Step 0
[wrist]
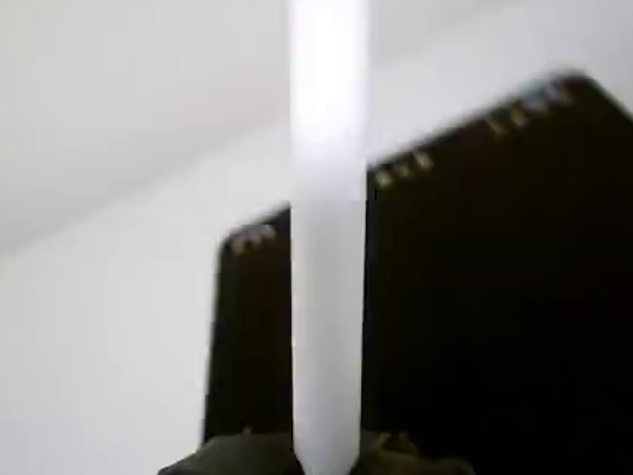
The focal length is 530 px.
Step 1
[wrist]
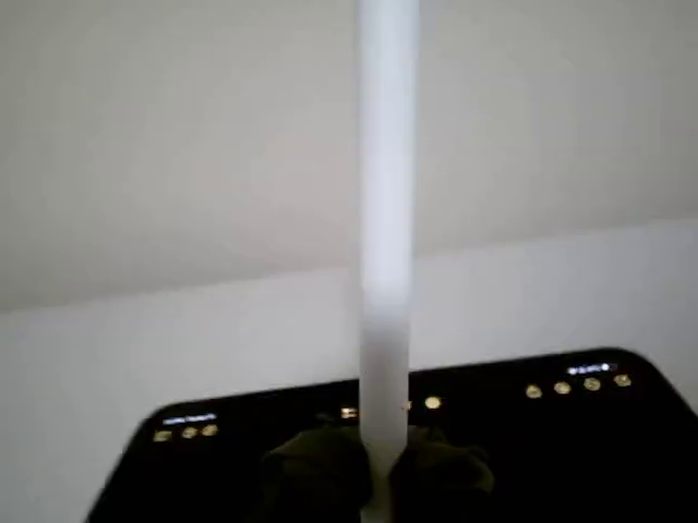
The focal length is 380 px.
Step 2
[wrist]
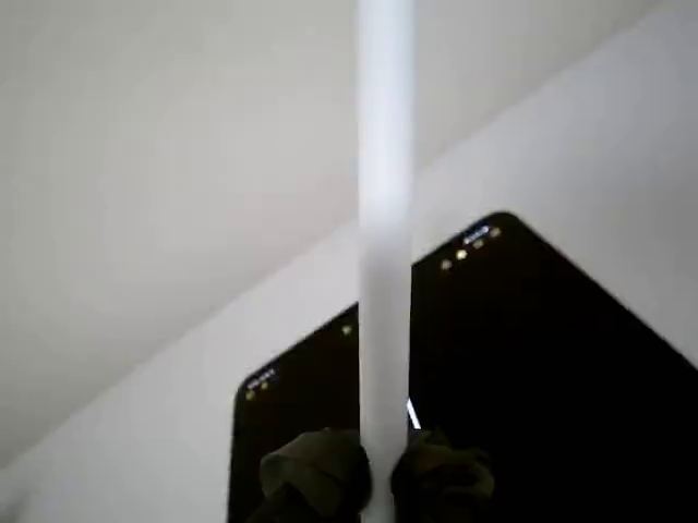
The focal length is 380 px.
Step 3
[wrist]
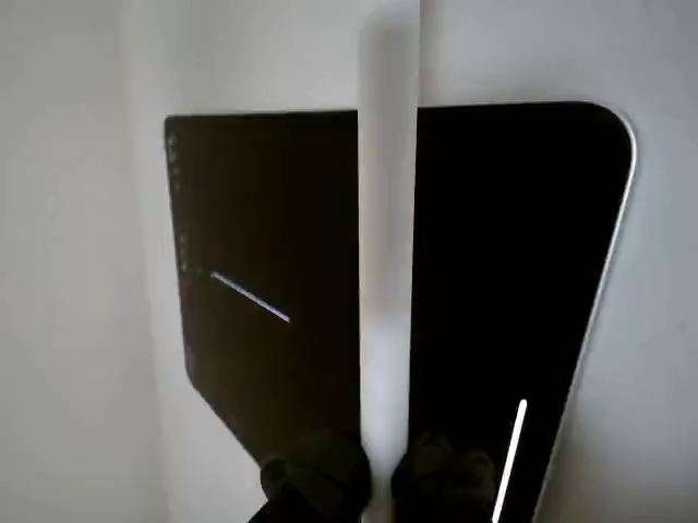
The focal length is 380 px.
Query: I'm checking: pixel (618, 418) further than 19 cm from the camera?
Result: no
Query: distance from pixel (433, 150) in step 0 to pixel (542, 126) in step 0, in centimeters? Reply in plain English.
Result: I get 5.2 cm.
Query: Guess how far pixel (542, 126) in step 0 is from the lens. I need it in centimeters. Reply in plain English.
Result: It's about 27.1 cm away.
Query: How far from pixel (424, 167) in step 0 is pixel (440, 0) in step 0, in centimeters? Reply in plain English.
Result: Somewhere around 15.9 cm.
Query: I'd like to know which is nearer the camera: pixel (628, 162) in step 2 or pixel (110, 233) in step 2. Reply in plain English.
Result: Should be pixel (628, 162) in step 2.
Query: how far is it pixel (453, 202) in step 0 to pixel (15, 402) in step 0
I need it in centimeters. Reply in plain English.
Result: It's about 29.5 cm.
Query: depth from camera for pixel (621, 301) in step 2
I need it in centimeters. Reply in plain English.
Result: It's roughly 16.0 cm from the lens.
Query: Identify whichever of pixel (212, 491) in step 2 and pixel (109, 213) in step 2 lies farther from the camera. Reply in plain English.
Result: Farther: pixel (109, 213) in step 2
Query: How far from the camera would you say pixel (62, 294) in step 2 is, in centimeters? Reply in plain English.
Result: I'd say 36.6 cm.
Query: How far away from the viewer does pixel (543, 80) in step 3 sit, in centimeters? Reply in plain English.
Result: It's 9.1 cm away.
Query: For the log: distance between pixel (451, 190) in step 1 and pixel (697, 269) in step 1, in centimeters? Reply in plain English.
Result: 14.0 cm or so.
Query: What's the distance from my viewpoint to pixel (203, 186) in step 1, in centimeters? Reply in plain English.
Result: 26.8 cm, roughly.
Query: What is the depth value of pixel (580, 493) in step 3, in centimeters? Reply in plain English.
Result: I'd estimate 10.7 cm.
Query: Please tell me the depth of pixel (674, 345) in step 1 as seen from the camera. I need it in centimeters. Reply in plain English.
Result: The camera is 16.3 cm from pixel (674, 345) in step 1.
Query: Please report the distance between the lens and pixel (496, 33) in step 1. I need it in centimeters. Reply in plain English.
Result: About 21.8 cm from the camera.
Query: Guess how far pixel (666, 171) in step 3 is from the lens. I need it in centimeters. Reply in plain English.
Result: The depth is 7.9 cm.
